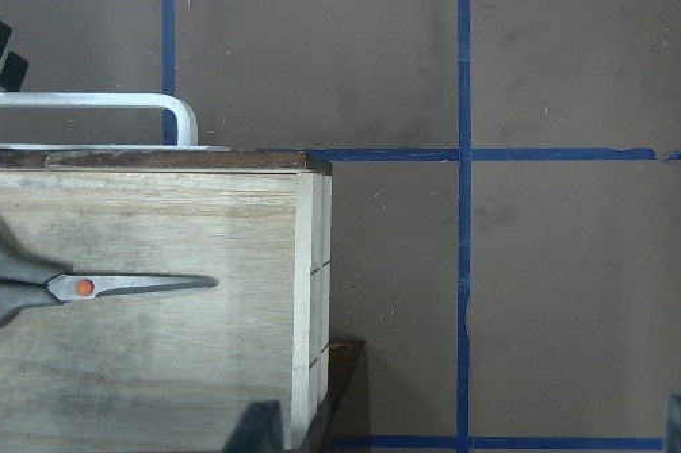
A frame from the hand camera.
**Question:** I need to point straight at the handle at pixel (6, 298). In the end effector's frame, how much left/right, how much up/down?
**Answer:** 27.2 centimeters to the left, 3.5 centimeters down

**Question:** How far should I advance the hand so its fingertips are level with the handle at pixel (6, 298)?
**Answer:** about 22.2 centimeters

